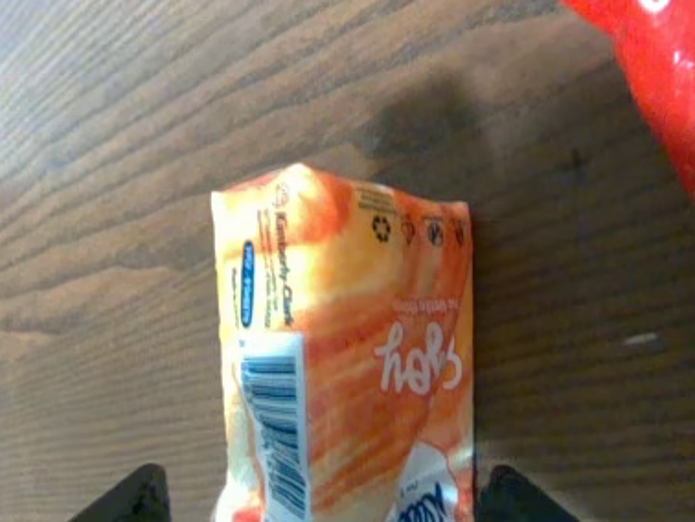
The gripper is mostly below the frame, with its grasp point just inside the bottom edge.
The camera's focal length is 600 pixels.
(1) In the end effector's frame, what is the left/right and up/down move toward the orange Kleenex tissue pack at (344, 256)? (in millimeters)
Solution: Go 5 mm right and 36 mm up.
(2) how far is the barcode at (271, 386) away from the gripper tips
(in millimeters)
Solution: 19 mm from the fingertips.
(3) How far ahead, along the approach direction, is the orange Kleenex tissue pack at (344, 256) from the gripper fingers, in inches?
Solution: Roughly 0.6 in.
